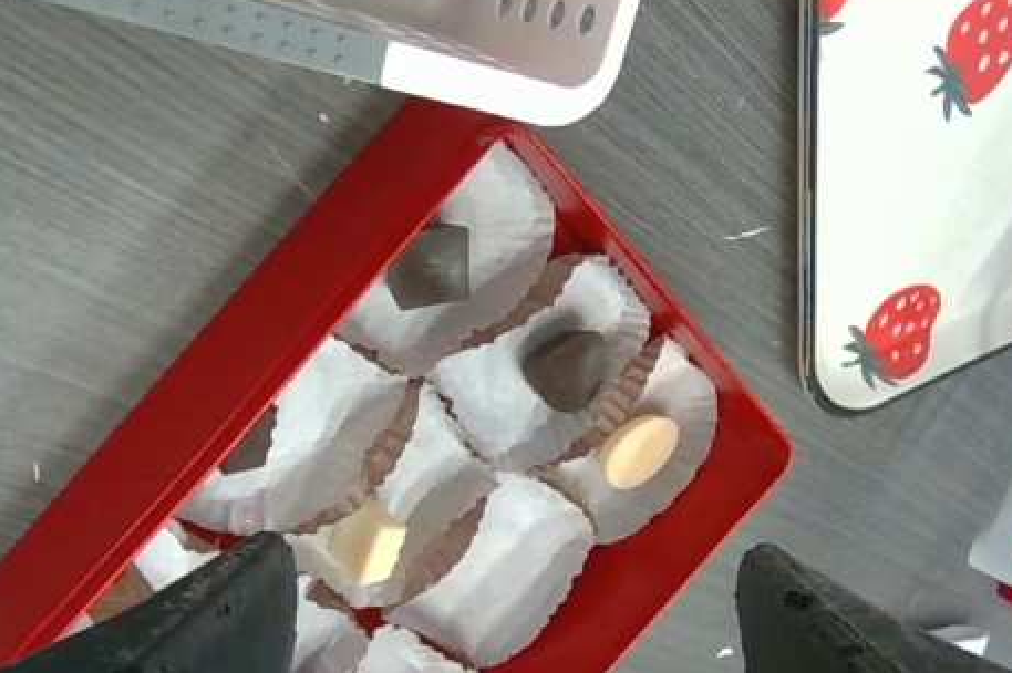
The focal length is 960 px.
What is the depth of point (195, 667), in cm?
10.5
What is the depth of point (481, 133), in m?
0.272
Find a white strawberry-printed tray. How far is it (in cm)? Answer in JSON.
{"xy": [975, 140], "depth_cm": 44.6}
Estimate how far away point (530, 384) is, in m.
0.374
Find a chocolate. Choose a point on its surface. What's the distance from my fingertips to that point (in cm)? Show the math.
Where the fingertips would meet: pixel (512, 550), depth ≈ 14.9 cm
Chocolate: pixel (565, 364), depth ≈ 36.9 cm
Ahead = object depth - fingertip depth = 36.9 - 14.9 = 22.0 cm
Right of the fingertips ≈ 1.7 cm
Down from the fingertips ≈ -4.5 cm
Total distance = √(ahead² + right² + down²) = √(22.0² + 1.7² + (-4.5)²) = 22.5 cm
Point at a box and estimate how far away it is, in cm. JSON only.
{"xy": [187, 423], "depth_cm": 28.9}
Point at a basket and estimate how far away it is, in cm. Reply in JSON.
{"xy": [461, 54], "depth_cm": 24.5}
